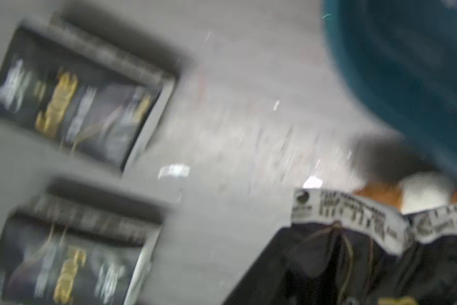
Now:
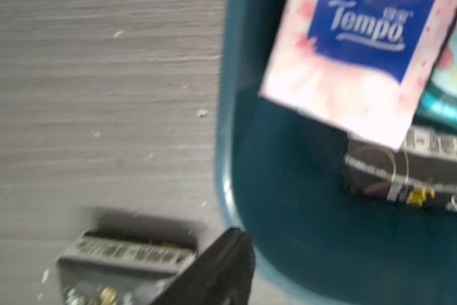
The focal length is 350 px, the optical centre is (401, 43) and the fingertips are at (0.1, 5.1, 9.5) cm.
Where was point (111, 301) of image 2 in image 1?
[69, 88]
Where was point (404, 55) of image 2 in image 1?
out of view
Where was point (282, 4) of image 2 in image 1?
out of view
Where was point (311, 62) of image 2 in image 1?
out of view
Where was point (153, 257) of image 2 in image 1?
[133, 66]
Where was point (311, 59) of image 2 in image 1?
out of view
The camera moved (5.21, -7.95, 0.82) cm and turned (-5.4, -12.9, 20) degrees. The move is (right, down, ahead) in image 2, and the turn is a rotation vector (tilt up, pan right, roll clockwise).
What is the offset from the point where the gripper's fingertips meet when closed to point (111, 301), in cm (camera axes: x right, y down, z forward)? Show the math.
Same point in image 1: (69, 88)
Lens distortion: small, but non-square pixels can throw off triangulation
Depth by eye ≈ 18.5 cm
Right of the camera ≈ -15.3 cm
Down from the camera ≈ 12.8 cm
Offset = (right, down, depth) - fingertips = (-15.3, 12.8, 18.5) - (0.1, 5.1, 9.5) = (-15.4, 7.7, 9.0) cm
Between the fingers? no
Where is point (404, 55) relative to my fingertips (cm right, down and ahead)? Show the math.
Same point in image 1: out of view, so can't triangulate
Depth by eye ≈ 10.6 cm
Right of the camera = (x - centre x) * depth / focal length = (404 - 401) * 10.6 / 350 = 0.1 cm
Down from the camera = (y - centre y) * depth / focal length = (55 - 43) * 10.6 / 350 = 0.4 cm
Offset = (right, down, depth) - fingertips = (0.1, 0.4, 10.6) - (0.1, 5.1, 9.5) = (0.0, -4.7, 1.1) cm
Between the fingers? no
